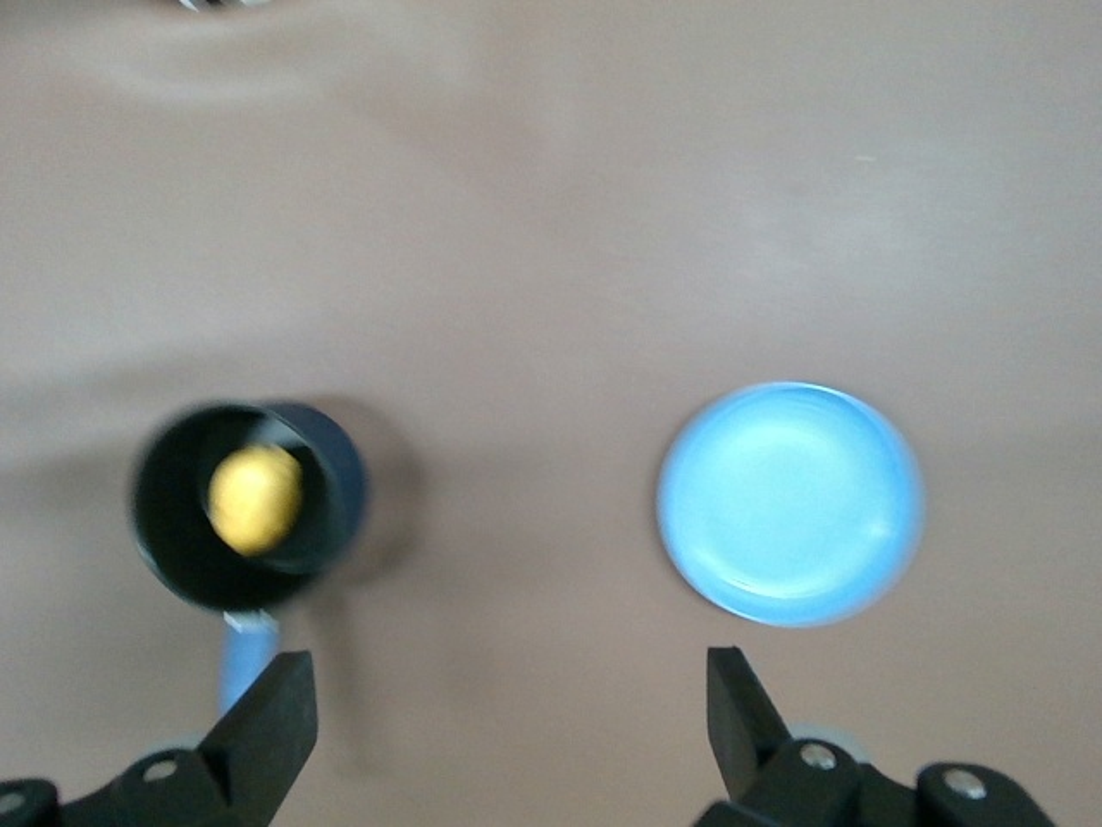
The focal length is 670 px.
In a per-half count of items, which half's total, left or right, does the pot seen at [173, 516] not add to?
right
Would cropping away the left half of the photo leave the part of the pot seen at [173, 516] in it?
no
